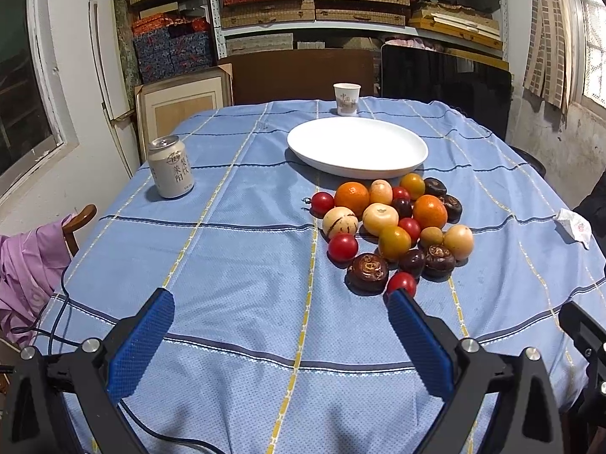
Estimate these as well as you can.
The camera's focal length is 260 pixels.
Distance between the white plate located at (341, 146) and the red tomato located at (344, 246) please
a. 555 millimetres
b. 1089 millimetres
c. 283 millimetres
c.

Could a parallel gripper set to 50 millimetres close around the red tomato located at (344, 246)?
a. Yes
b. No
a.

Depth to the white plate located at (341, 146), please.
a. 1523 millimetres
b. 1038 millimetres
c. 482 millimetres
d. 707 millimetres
c.

